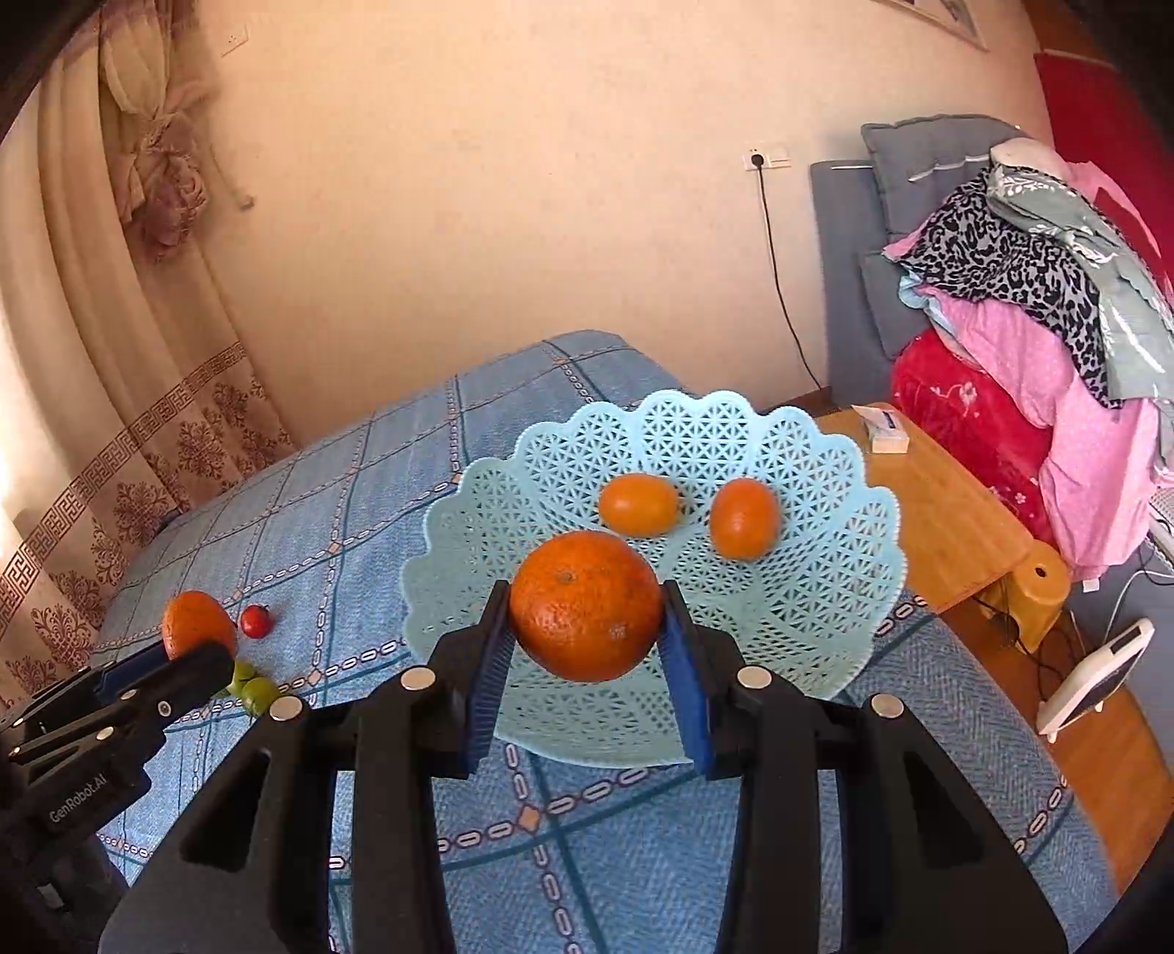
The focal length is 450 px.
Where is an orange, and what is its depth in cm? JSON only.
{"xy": [585, 597], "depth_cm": 10.0}
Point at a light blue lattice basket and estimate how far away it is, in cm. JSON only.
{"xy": [805, 610], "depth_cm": 17.2}
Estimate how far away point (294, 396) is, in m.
1.06
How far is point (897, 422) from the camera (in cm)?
83.6
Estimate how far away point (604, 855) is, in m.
0.12
